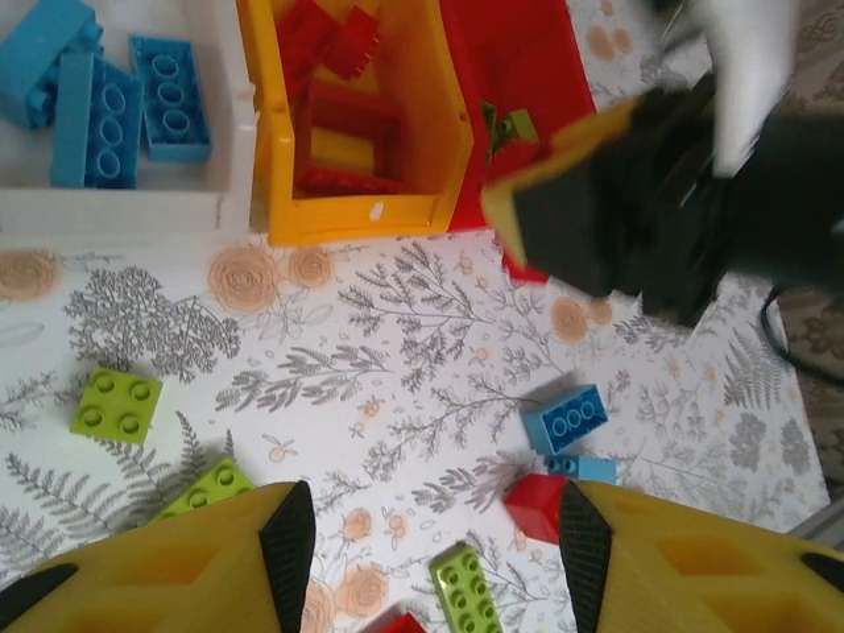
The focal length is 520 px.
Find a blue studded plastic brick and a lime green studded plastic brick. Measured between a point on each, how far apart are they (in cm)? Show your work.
Blue studded plastic brick: pixel (165, 66), depth ≈ 28.2 cm
Lime green studded plastic brick: pixel (119, 402), depth ≈ 24.4 cm
Offset across the image ≈ 18.0 cm
Depth offset = 28.2 - 24.4 = 3.8 cm
Total distance = √(offset across the image² + depth offset²) = √(18.0² + 3.8²) = 18.4 cm
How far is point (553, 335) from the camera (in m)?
0.417
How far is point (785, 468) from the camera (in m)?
0.549
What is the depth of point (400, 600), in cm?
31.3
